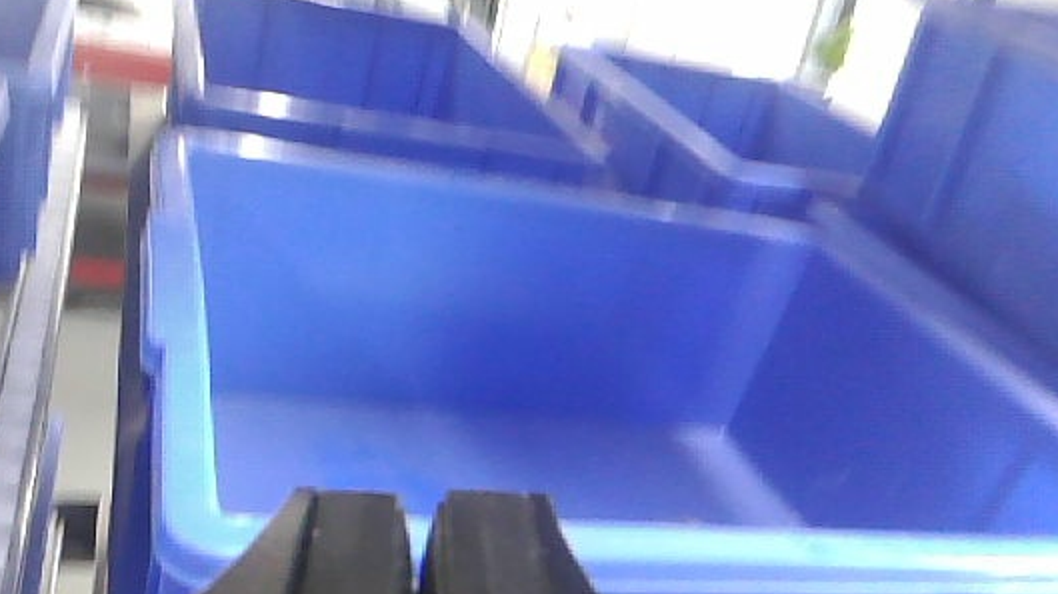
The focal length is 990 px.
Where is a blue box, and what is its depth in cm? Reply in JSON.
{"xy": [287, 65], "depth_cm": 108.5}
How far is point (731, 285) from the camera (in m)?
0.693
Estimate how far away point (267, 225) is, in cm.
59.5
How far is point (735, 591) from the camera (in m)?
0.369
